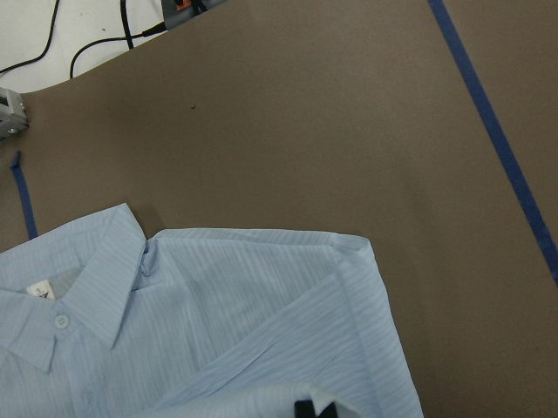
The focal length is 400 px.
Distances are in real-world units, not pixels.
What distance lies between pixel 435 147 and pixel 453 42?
85 millimetres

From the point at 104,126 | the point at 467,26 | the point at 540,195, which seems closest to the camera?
the point at 540,195

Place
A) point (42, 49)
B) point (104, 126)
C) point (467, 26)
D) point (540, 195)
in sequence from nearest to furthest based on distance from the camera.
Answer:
point (540, 195), point (467, 26), point (104, 126), point (42, 49)

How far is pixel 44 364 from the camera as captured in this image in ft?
1.163

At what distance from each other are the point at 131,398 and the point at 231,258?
0.144 meters

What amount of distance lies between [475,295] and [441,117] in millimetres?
135

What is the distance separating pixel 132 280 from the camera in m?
0.336

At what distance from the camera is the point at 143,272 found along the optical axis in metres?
0.341

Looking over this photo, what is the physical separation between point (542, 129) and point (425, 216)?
0.341 ft

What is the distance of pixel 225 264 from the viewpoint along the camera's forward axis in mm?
329

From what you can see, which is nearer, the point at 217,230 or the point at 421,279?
the point at 421,279

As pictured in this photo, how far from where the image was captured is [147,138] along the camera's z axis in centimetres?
36.0

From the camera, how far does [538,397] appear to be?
27.2 centimetres

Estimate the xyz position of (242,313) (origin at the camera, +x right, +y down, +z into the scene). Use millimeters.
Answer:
(-30, 85, 322)

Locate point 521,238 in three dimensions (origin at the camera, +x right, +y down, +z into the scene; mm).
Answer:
(172, 22, 286)

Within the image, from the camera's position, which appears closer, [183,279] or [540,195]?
[540,195]

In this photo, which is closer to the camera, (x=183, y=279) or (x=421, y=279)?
(x=421, y=279)

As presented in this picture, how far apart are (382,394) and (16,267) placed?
1.108ft

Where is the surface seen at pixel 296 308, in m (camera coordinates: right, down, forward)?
(0.013, 0.078, 0.312)

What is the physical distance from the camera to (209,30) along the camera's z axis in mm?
360

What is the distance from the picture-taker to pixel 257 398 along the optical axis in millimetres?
173

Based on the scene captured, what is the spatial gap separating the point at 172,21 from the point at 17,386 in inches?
15.42

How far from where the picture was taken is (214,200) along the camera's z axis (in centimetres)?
34.0
